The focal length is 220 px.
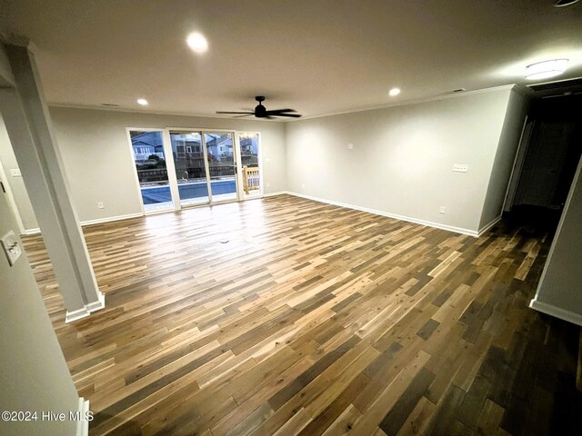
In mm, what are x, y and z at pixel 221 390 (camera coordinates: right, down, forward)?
(-496, 1229, 1595)

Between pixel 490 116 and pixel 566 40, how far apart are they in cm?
198

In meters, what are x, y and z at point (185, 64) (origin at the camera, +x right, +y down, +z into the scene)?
(-1.13, -1.65, 2.41)

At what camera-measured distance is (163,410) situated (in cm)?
147

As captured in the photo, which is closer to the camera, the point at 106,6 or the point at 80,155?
the point at 106,6

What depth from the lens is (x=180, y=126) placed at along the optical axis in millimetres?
5867

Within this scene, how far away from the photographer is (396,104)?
473 centimetres

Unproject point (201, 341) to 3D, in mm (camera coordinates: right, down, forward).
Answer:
(-801, 1109, 1998)

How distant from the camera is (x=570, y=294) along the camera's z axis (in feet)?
7.10

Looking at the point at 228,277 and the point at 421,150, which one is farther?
the point at 421,150

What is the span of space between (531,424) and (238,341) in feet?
6.72

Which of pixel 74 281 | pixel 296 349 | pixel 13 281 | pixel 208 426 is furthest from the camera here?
pixel 74 281

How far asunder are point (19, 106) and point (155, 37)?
3.99 feet

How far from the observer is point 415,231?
450 centimetres

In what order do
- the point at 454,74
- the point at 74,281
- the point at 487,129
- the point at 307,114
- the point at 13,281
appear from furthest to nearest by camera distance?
the point at 307,114 → the point at 487,129 → the point at 454,74 → the point at 74,281 → the point at 13,281

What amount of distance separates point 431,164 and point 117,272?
5738mm

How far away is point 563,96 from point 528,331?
5202 millimetres

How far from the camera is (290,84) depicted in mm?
3215

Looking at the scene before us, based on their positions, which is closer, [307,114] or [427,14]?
[427,14]

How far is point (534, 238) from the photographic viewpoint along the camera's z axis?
4.02 meters

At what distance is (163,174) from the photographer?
9.26m

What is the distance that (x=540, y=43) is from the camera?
1.97 m

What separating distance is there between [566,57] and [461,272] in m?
2.55
